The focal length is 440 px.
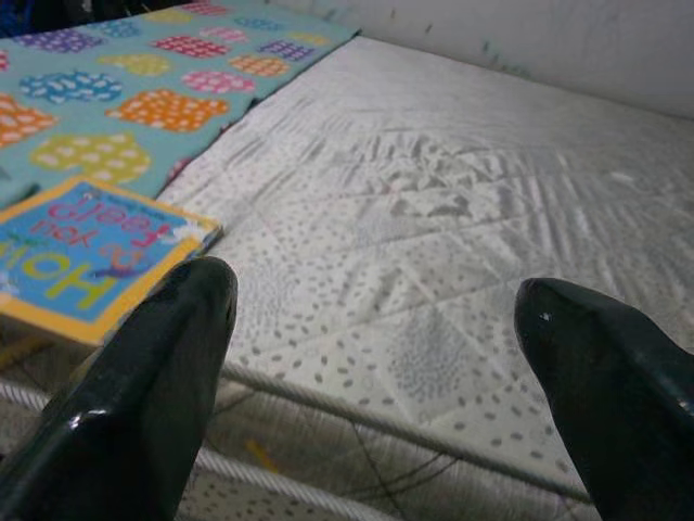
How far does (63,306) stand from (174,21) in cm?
97.6

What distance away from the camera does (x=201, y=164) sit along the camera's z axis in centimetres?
56.3

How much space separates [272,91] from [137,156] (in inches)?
13.94

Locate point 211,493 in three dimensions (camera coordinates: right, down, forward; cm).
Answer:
(-11.3, 18.8, 36.3)

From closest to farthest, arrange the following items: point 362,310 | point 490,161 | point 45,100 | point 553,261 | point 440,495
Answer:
point 440,495, point 362,310, point 553,261, point 45,100, point 490,161

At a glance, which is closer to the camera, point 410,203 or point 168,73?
point 410,203

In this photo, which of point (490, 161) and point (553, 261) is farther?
point (490, 161)

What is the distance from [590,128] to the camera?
3.409 ft

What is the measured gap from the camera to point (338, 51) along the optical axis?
3.804 feet

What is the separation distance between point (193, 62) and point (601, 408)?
96.0 centimetres

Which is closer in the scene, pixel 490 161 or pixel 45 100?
pixel 45 100

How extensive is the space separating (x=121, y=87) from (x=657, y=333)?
80.9 centimetres

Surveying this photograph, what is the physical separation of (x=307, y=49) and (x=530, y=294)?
1144 millimetres

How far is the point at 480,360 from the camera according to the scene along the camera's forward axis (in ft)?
1.243

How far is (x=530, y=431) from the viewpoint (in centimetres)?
33.1

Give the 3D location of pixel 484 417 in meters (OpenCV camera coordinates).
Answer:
(0.102, 0.116, 0.334)

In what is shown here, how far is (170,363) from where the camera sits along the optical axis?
64 mm

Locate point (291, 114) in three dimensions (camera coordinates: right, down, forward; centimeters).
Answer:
(-9.8, -25.5, 74.7)

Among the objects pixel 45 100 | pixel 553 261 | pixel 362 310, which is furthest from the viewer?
pixel 45 100

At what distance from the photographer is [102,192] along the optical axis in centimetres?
46.0

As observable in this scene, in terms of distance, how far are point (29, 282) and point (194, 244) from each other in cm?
13.4

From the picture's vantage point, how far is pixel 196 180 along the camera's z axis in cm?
53.0

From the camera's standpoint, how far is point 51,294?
341 millimetres
